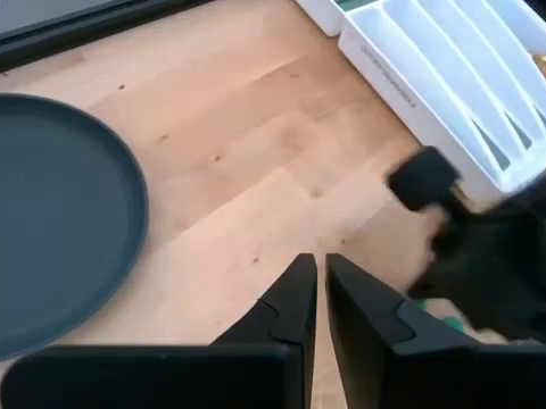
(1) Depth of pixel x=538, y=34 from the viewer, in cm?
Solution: 51.6 centimetres
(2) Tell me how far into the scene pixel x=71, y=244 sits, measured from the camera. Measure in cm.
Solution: 27.6 centimetres
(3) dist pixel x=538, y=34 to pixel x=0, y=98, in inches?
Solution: 25.8 inches
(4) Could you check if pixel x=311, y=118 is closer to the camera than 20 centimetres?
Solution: no
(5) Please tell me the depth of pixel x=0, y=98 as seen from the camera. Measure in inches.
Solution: 11.4 inches
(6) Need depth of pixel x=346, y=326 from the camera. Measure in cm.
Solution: 8.1 centimetres
